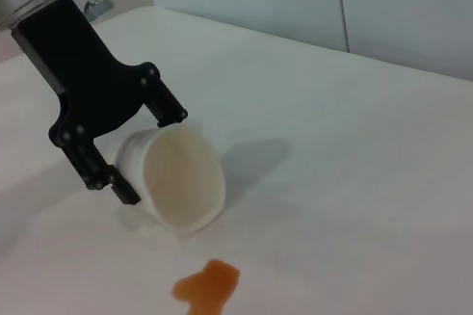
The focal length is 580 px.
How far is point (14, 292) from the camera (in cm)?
40.6
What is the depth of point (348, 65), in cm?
61.2
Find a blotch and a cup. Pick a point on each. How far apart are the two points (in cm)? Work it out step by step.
Blotch: pixel (206, 282), depth ≈ 37.6 cm
Cup: pixel (174, 181), depth ≈ 42.6 cm
Difference in the image plane ≈ 6.2 cm
Depth difference = 42.6 − 37.6 = 5.0 cm
Straight-line distance = √(difference in the image plane² + depth difference²) = √(6.2² + 5.0²) = 8.0 cm
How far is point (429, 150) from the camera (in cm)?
45.5
